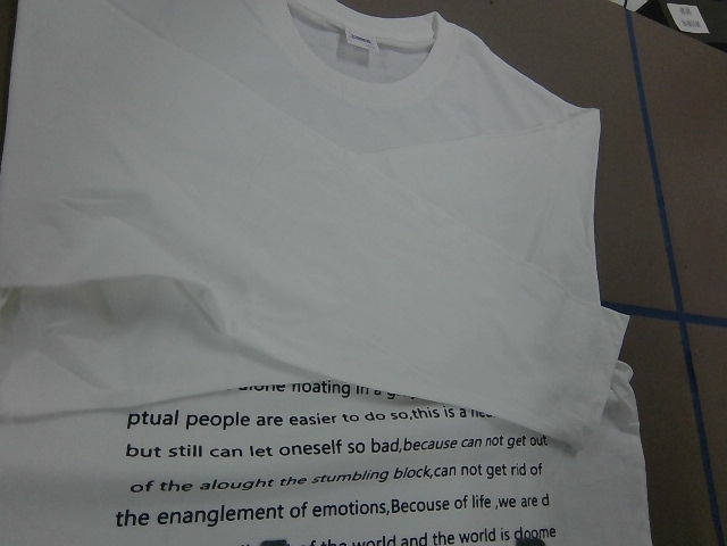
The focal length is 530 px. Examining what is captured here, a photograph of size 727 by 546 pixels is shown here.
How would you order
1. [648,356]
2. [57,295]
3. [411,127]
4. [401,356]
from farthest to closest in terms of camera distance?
[648,356], [411,127], [401,356], [57,295]

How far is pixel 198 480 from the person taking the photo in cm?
31.6

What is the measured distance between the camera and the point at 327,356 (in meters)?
0.374

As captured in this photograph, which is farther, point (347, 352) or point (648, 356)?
point (648, 356)

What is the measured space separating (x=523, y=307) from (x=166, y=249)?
0.290 metres

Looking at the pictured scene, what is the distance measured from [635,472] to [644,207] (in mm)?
278

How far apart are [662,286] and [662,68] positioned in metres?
0.308

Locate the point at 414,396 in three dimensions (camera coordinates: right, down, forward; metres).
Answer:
(0.037, 0.089, 0.390)

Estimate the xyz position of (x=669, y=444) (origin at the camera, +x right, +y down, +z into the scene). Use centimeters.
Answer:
(28.2, 15.5, 48.6)

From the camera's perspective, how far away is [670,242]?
57.2 centimetres

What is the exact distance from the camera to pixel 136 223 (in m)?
0.345

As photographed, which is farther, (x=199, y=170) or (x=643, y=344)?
(x=643, y=344)

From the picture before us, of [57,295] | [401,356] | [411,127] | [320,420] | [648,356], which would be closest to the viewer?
[57,295]

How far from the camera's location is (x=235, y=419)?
337 millimetres

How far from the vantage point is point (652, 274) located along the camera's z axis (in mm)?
544

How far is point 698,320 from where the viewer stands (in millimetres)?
553

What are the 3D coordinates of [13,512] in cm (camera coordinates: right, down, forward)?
(-18.6, 12.5, 27.7)

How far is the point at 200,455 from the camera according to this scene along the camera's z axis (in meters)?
0.321

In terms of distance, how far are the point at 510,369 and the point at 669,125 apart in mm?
415

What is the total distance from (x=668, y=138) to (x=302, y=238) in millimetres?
491

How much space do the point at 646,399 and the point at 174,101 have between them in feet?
1.573

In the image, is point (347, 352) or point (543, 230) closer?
point (347, 352)

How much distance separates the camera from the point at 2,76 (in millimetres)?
339
